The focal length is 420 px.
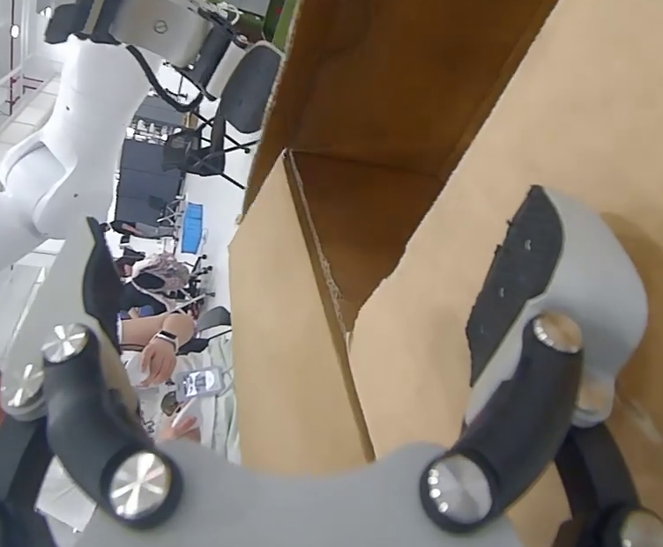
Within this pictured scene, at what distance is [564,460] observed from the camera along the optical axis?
85mm

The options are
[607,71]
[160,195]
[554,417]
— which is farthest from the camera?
[160,195]

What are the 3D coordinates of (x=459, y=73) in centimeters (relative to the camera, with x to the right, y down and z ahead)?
(9.6, -15.0, 30.0)

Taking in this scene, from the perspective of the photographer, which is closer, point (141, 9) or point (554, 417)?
point (554, 417)

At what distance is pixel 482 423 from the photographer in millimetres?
71

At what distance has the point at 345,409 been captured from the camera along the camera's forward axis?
22.2 centimetres

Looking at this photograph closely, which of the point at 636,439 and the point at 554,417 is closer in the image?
the point at 554,417

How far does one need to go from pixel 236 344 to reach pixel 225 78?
210 millimetres

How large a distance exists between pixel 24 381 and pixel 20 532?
25mm

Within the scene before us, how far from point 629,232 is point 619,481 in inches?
2.05

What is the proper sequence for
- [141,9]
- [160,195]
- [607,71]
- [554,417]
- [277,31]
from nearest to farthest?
[554,417]
[607,71]
[141,9]
[277,31]
[160,195]

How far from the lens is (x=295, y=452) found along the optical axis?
0.839 ft

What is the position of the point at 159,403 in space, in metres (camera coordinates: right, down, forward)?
(-0.390, 0.289, 0.974)

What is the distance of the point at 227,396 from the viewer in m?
1.01

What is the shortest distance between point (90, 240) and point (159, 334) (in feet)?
3.33

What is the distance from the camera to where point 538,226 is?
3.58 inches

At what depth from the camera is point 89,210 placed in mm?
477

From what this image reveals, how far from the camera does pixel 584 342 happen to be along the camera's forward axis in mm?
80

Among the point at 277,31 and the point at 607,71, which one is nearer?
the point at 607,71

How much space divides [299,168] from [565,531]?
0.949 feet

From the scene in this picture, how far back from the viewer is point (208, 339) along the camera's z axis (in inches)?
44.34

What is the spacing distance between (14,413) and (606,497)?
0.10 meters

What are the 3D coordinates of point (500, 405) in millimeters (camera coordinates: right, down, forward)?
(27, 21, 72)
